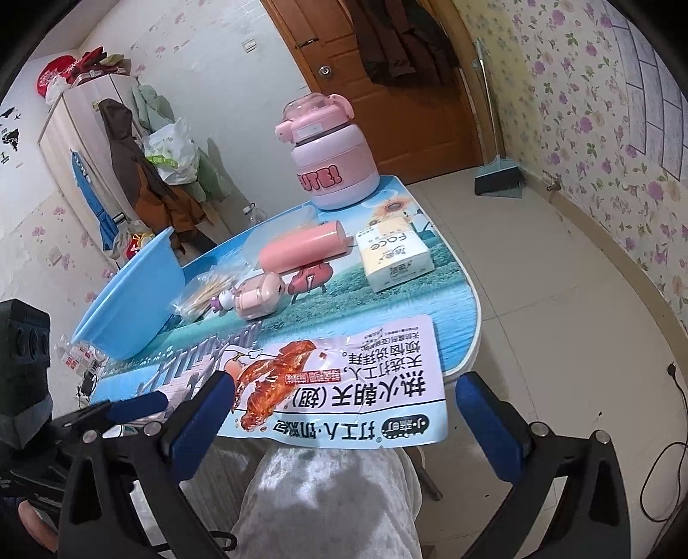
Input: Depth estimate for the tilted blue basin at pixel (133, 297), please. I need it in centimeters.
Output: ~25.2 centimeters
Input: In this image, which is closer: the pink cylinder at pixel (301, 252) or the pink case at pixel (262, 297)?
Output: the pink case
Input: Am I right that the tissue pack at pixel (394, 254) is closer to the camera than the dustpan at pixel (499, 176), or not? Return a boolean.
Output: true
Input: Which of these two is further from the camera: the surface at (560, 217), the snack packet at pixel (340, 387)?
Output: the surface at (560, 217)
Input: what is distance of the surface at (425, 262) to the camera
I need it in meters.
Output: ~0.180 meters
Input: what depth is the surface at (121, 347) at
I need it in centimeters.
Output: ~26.1 centimeters
